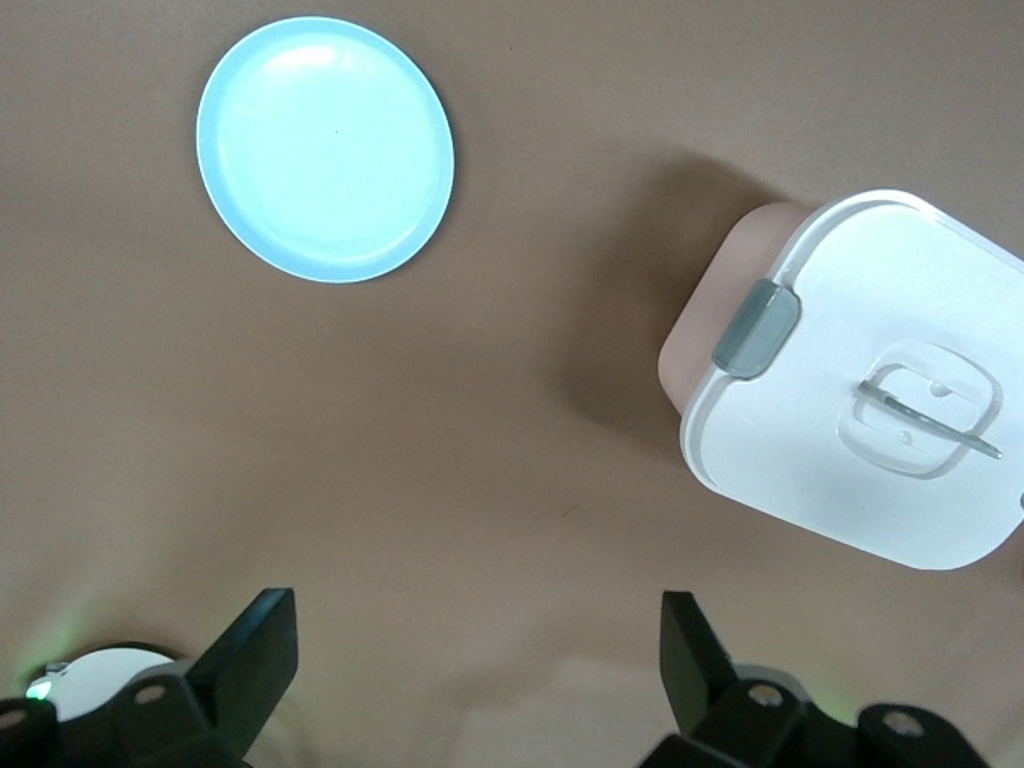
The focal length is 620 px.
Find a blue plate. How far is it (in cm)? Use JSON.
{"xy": [325, 135], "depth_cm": 46.1}
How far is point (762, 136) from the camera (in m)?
0.506
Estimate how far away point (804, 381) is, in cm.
42.5
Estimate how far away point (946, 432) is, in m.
0.459
